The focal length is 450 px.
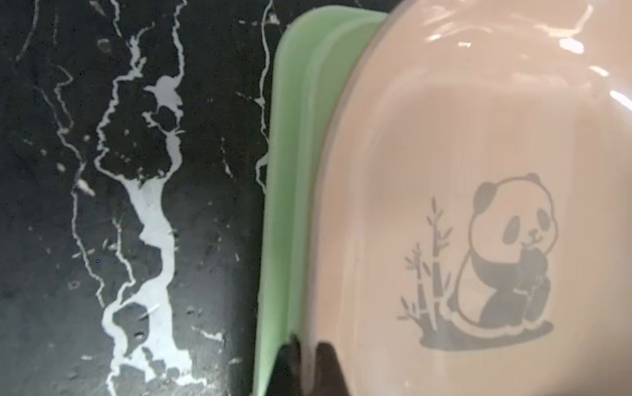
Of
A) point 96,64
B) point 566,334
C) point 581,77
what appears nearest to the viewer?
point 96,64

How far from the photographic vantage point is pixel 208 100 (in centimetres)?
13.4

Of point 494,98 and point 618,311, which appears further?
point 618,311

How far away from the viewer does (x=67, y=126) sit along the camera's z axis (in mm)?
121

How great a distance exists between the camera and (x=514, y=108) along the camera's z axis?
141 millimetres

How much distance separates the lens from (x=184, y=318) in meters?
0.147

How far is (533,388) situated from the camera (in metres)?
0.161

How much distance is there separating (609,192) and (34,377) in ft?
0.606

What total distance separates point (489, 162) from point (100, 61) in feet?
0.394

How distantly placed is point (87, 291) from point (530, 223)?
13.9 cm

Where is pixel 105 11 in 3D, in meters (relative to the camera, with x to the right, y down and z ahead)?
(-0.059, -0.049, 0.117)

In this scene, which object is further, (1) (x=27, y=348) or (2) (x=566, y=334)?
(2) (x=566, y=334)

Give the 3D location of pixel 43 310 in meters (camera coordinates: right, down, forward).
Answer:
(-0.075, 0.028, 0.130)

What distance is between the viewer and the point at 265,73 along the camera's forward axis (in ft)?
0.457

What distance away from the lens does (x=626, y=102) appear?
14.5 cm

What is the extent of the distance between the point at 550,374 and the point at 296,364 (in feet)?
0.362

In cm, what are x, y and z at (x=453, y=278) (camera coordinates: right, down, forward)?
(4.3, 2.2, 14.9)

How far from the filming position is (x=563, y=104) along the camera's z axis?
0.144m

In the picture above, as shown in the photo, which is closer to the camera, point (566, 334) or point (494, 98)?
point (494, 98)

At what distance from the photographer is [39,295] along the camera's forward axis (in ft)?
0.422

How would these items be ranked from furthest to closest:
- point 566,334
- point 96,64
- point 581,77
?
1. point 566,334
2. point 581,77
3. point 96,64

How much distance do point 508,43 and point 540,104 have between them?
0.025 m

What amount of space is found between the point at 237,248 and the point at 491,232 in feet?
0.269
